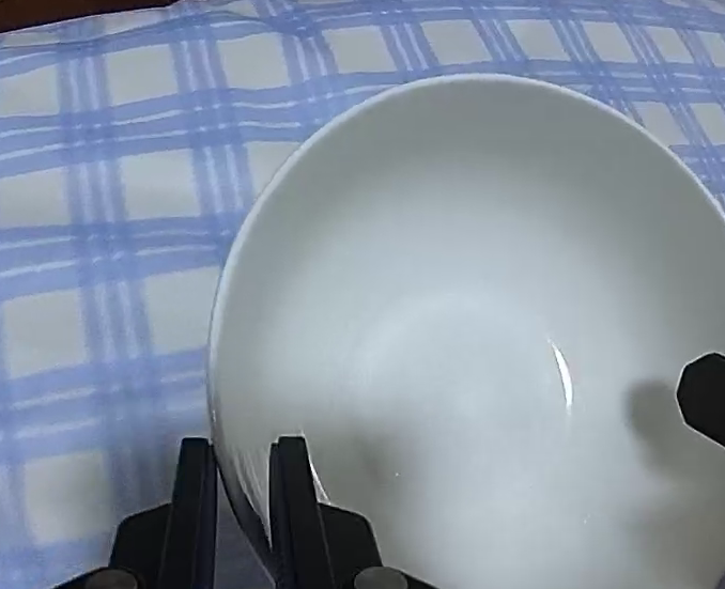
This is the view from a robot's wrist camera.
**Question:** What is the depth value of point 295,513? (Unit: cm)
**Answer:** Roughly 9.5 cm

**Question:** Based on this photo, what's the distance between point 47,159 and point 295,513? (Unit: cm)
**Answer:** Roughly 19.8 cm

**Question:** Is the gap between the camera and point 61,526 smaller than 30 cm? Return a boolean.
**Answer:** True

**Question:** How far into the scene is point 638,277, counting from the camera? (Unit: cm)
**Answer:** Roughly 17.3 cm

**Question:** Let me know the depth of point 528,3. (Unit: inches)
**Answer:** Roughly 13.0 in

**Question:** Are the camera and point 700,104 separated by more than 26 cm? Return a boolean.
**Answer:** True

